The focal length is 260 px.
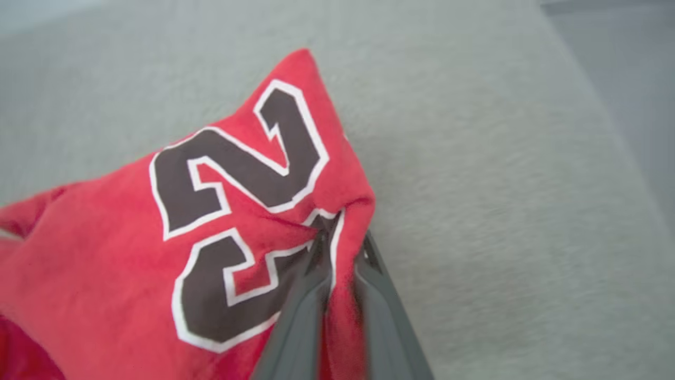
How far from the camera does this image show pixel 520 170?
0.154 metres

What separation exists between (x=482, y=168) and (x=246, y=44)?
19.0cm

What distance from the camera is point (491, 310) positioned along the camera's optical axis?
13.0 centimetres

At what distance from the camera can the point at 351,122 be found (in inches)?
6.62

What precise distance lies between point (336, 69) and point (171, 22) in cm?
15.3

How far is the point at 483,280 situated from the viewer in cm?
13.5

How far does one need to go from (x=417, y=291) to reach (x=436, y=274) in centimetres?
1.4

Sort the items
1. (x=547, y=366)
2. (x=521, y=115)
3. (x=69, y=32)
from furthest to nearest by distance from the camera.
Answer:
1. (x=69, y=32)
2. (x=521, y=115)
3. (x=547, y=366)

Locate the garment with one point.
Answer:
(105,254)

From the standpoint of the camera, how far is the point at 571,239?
13.8 centimetres

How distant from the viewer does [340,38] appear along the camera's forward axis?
19.4cm

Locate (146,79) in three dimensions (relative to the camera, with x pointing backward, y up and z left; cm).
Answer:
(-19.1, 8.1, 14.3)

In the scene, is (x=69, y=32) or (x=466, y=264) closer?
(x=466, y=264)

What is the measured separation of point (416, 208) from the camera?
0.149 metres

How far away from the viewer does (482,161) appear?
0.157 metres

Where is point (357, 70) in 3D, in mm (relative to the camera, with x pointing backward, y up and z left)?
(-182, 82, -15)

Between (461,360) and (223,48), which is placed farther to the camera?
(223,48)

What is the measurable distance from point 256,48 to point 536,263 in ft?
0.752
